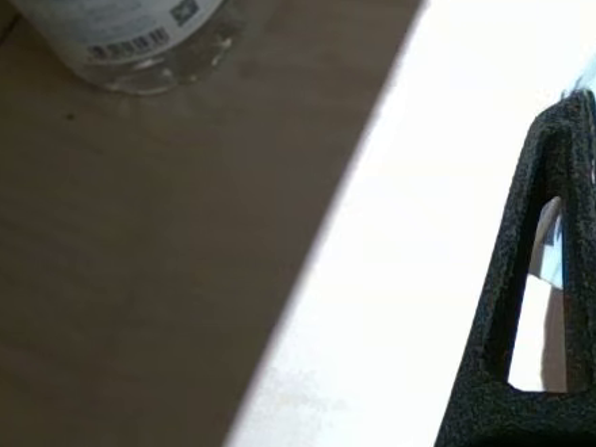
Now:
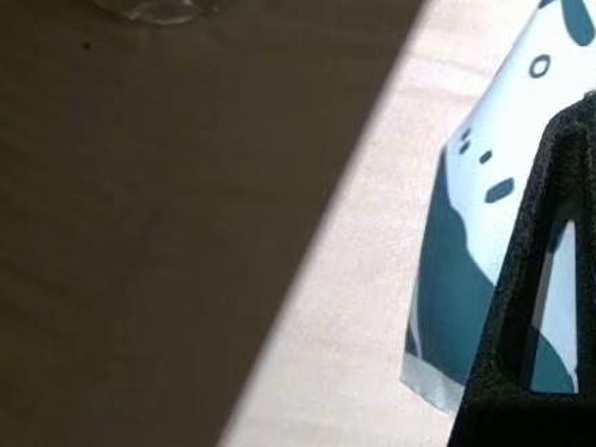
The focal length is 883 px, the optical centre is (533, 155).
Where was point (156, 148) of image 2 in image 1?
[138, 214]
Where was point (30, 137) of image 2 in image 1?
[17, 207]
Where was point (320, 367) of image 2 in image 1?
[296, 423]
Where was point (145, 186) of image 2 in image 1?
[128, 251]
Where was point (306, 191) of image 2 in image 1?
[282, 253]
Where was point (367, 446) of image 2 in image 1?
out of view
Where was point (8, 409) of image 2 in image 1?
out of view
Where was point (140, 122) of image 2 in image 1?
[122, 190]
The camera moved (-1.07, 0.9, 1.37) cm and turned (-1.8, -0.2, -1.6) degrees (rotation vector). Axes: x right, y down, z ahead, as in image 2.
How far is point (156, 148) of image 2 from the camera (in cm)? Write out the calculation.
Match in image 1: (138, 214)
Lens distortion: small
With the camera's turn undone = (138, 214) rotated by (1.8, 0.2, 1.6) degrees = (141, 175)
Shift in y = 175 - 148 = 27 px
Pixels from centre = 175 - 155 = 20 px
Depth = (focal length × move down - pixels from centre × move ahead) / shift = (883 × 0.9 - 20 × 1.37) / 27 = (794.7 - 27.4) / 27 = 767.3 / 27 = 28.4 cm
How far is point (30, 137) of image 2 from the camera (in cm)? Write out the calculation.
Match in image 1: (17, 207)
Lens distortion: small
With the camera's turn undone = (17, 207) rotated by (1.8, 0.2, 1.6) degrees = (21, 165)
Shift in y = 165 - 137 = 28 px
Pixels from centre = 165 - 155 = 10 px
Depth = (focal length × move down - pixels from centre × move ahead) / shift = (883 × 0.9 - 10 × 1.37) / 28 = (794.7 - 13.7) / 28 = 781 / 28 = 27.9 cm
